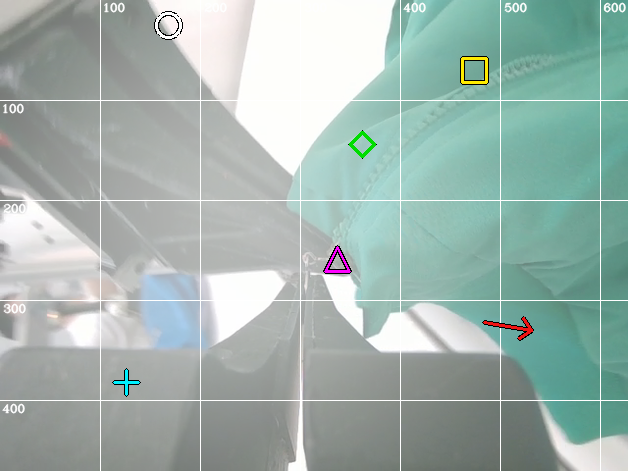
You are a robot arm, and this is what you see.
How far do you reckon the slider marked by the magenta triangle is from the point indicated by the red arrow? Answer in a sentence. A string stretched from the slider marked by the magenta triangle to the point indicated by the red arrow would measure 11.0 cm.
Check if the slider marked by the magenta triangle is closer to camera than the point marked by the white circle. Yes
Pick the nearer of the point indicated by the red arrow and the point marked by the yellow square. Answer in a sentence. Checking the point indicated by the red arrow against the point marked by the yellow square, the one with less depth is the point marked by the yellow square.
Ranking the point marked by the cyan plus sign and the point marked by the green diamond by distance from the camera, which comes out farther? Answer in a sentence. For the point marked by the cyan plus sign versus the point marked by the green diamond, the deeper object is the point marked by the green diamond.
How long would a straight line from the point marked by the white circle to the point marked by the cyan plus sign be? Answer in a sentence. Between the point marked by the white circle and the point marked by the cyan plus sign, the distance is 74.1 cm.
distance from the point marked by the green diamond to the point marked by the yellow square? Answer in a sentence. Measured point to point, the point marked by the green diamond and the point marked by the yellow square are 4.6 cm apart.
